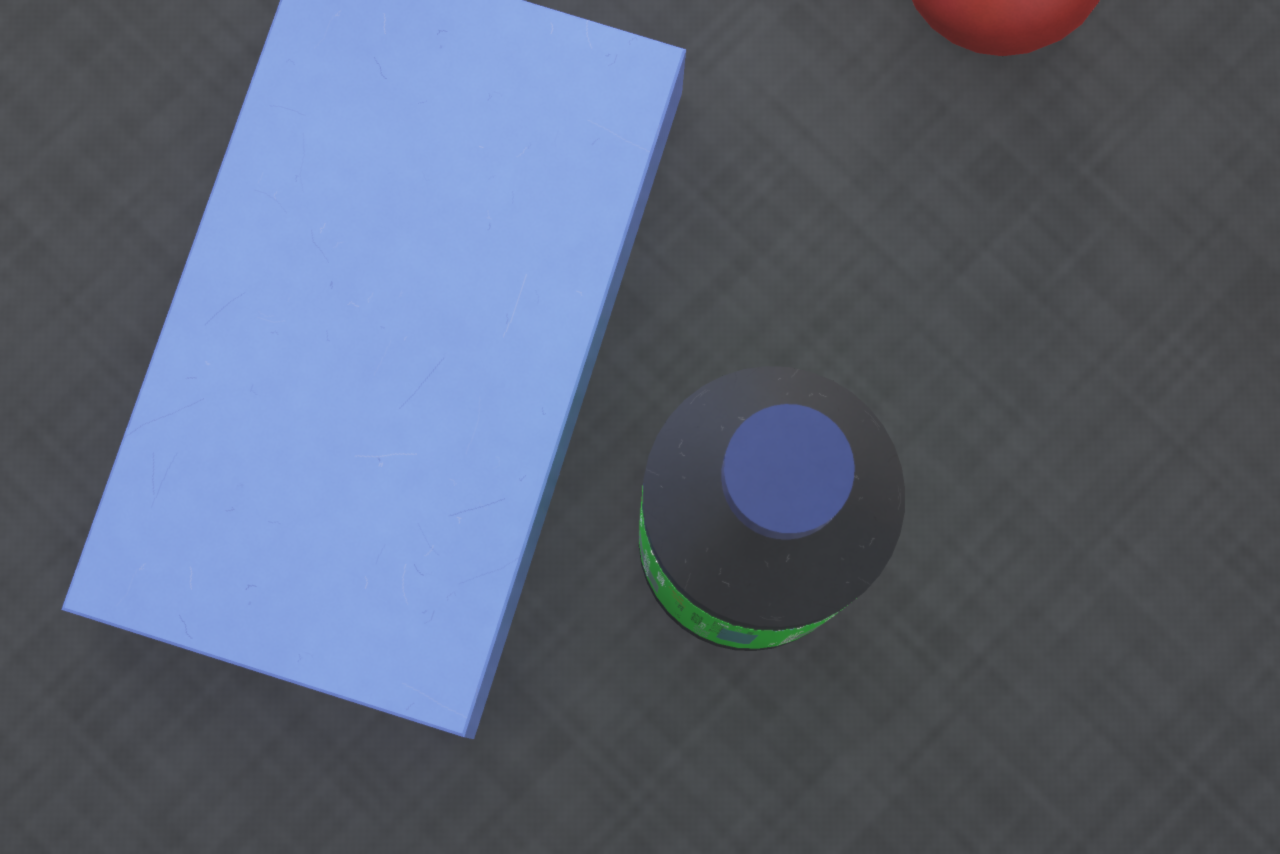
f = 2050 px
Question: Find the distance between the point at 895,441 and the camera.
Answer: 628 mm

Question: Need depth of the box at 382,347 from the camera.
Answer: 589 mm

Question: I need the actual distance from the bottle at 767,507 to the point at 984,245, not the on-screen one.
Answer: 200 mm

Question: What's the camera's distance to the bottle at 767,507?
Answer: 470 mm

